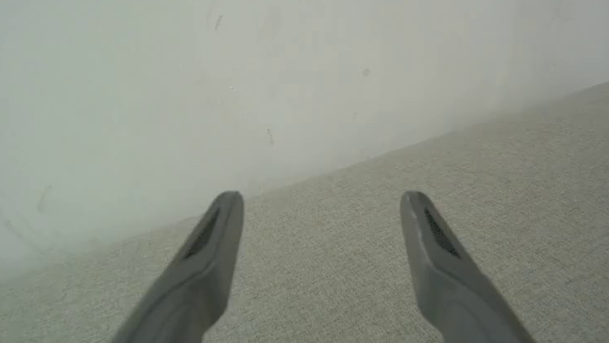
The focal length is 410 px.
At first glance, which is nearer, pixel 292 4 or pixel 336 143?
pixel 292 4

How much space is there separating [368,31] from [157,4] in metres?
0.216

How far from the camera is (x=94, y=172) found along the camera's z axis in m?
0.401

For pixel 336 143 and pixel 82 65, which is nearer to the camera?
pixel 82 65

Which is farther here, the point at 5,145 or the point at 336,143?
the point at 336,143

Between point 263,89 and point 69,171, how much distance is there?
0.198 m

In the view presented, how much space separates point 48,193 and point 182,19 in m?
0.205

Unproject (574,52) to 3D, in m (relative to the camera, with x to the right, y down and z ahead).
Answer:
(0.410, -0.180, 0.568)

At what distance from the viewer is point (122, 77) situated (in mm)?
374

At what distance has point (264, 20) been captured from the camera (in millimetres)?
396

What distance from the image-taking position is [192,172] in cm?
43.5

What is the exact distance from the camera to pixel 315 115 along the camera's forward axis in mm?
458

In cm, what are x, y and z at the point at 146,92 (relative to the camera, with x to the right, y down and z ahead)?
(-14.7, -7.4, 38.6)

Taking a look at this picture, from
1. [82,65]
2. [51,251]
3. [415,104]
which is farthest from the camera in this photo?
[415,104]

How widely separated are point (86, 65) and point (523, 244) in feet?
1.223

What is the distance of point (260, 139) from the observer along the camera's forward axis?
44.6cm

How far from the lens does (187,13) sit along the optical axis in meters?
0.371

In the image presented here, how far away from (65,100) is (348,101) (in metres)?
0.280

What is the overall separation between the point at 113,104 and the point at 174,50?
75 mm

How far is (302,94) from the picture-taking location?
44.1cm

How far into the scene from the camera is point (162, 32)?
1.215 ft

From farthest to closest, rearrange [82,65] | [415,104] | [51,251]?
[415,104] > [51,251] > [82,65]

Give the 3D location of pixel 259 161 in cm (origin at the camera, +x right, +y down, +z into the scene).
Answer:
(-4.9, -1.1, 45.7)
